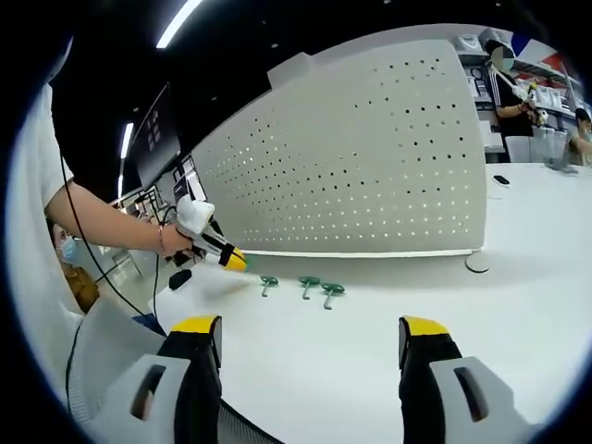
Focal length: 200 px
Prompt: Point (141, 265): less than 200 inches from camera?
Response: yes

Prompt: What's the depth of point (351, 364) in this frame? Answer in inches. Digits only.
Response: 7

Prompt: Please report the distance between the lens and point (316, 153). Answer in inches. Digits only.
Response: 13

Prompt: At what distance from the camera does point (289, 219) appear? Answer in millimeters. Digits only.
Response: 444

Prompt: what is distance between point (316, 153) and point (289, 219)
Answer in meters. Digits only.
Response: 0.17

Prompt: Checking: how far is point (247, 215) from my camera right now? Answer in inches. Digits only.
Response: 20

